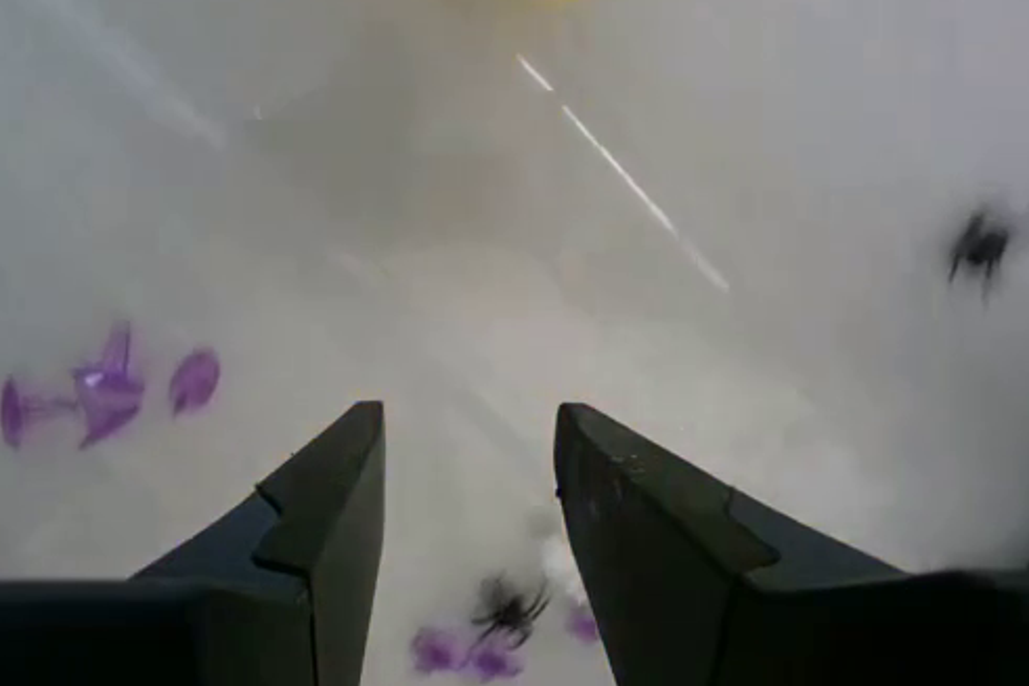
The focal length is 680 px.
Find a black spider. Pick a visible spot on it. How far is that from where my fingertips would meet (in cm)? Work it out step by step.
Where the fingertips would meet: at (489, 441), depth ≈ 10.9 cm
Black spider: at (508, 615), depth ≈ 27.7 cm
Forward = object depth − fingertip depth = 27.7 − 10.9 = 16.8 cm
Right of the fingertips ≈ 2.4 cm
Down from the fingertips ≈ 10.0 cm
Distance = √(forward² + right² + down²) = √(16.8² + 2.4² + 10.0²) = 19.7 cm
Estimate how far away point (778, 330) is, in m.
0.249
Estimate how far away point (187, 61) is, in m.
0.207
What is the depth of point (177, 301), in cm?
22.8
